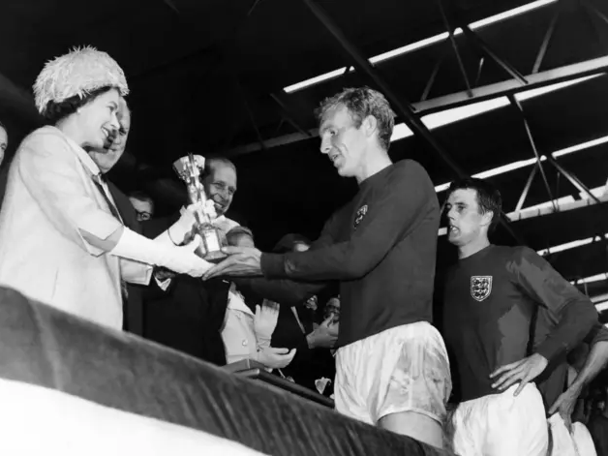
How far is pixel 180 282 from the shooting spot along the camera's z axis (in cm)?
325

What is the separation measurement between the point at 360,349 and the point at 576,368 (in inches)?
102

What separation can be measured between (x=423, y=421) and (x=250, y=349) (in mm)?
1558

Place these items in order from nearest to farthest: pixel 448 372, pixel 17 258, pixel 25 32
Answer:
1. pixel 17 258
2. pixel 448 372
3. pixel 25 32

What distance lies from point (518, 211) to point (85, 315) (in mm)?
9163

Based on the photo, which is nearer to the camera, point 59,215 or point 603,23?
point 59,215

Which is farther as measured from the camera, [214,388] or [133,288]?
[133,288]

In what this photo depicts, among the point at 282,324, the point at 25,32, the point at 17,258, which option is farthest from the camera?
the point at 25,32

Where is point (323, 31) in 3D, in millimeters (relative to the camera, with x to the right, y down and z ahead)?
(156, -1543, 6500)

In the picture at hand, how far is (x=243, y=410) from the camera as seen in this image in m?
1.56

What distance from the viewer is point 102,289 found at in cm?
203

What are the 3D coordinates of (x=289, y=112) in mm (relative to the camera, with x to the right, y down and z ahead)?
(-133, -1090, 7832)

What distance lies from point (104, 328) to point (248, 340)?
234 centimetres

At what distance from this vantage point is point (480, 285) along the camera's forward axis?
3.17 metres

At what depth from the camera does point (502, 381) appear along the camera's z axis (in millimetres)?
2891

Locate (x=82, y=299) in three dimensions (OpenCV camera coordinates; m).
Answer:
(-0.53, 0.17, 1.97)

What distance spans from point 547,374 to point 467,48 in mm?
5186

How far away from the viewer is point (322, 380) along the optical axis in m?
4.11

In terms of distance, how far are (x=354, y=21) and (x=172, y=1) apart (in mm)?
1691

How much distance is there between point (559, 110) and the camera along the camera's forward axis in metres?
8.96

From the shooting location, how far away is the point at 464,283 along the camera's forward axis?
3225 millimetres

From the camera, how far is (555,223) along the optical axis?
11.4 m

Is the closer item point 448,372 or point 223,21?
point 448,372
